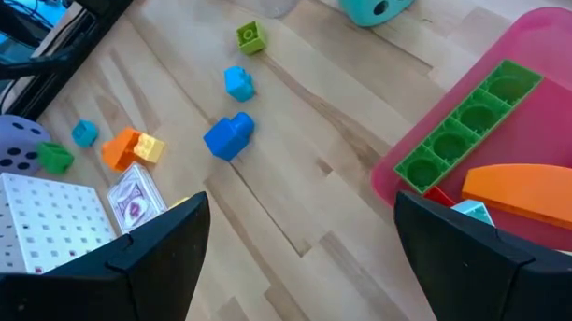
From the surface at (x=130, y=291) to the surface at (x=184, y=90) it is 43 centimetres.
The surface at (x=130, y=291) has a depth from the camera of 6 centimetres.
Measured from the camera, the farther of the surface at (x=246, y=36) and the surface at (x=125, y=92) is the surface at (x=125, y=92).
